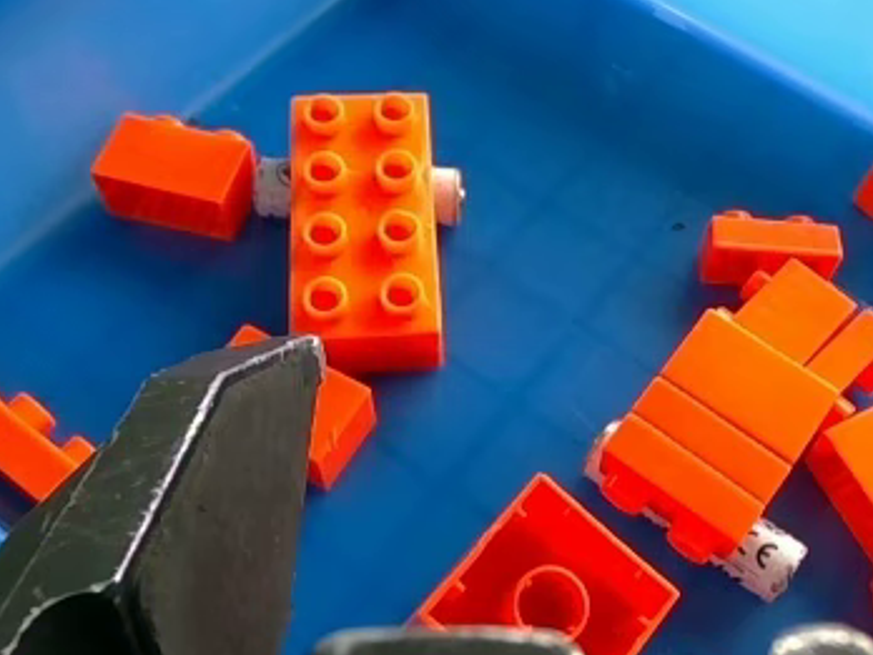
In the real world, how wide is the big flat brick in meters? I'd put it at 0.029 m.
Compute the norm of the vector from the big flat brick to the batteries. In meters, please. I'd say 0.102 m.
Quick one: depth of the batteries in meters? Roughly 0.185 m from the viewpoint.
